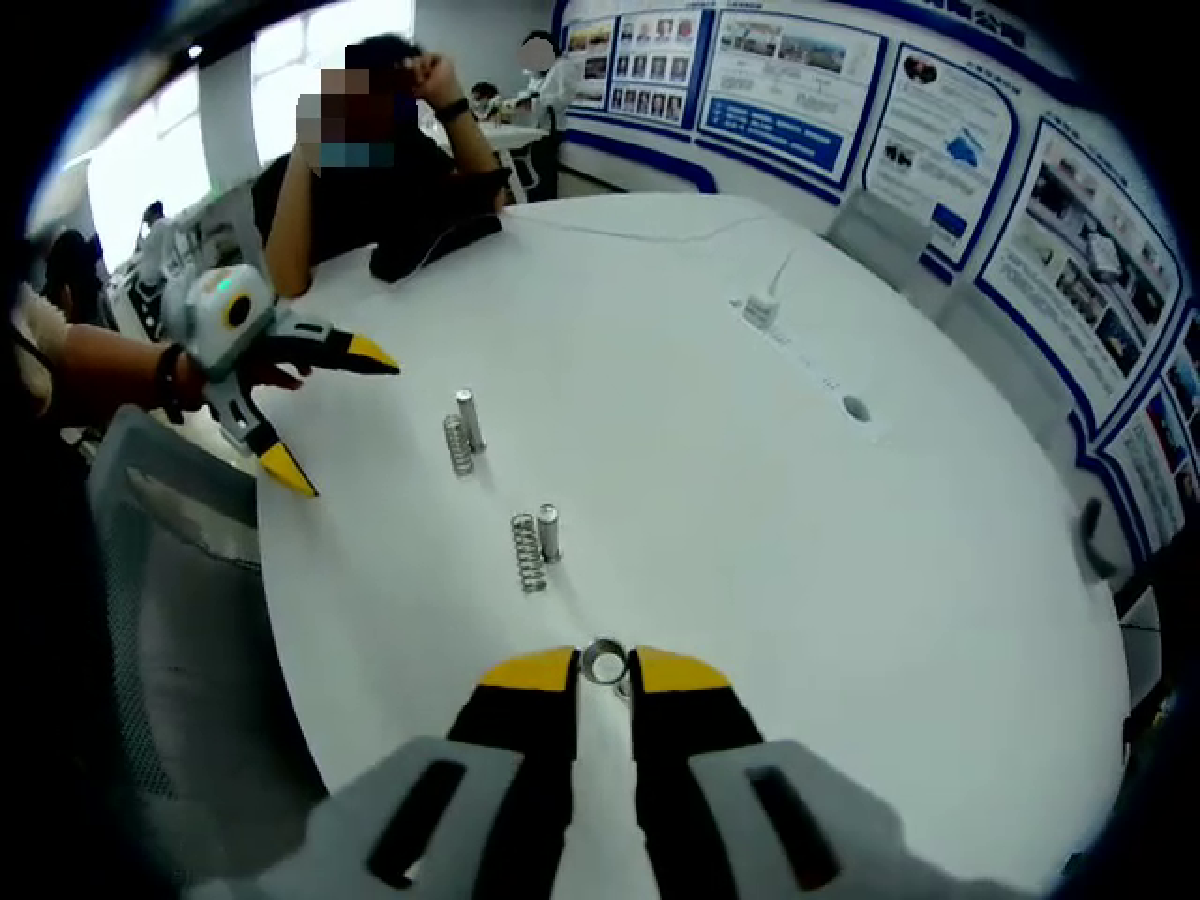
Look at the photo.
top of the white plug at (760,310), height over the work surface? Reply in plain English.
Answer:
The top of the white plug at (760,310) is 1.6 in above the work surface.
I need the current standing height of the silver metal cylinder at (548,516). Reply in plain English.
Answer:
The silver metal cylinder at (548,516) rises 2.3 in from the work surface.
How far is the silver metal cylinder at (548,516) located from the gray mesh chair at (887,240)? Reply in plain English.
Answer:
The silver metal cylinder at (548,516) and the gray mesh chair at (887,240) sit about 76.8 in from each other.
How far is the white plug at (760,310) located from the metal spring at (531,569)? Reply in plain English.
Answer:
The metal spring at (531,569) lies at a distance from the white plug at (760,310) of about 15.6 in.
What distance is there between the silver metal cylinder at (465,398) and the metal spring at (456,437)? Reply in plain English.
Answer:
Going straight from the silver metal cylinder at (465,398) to the metal spring at (456,437) covers 2.2 in.
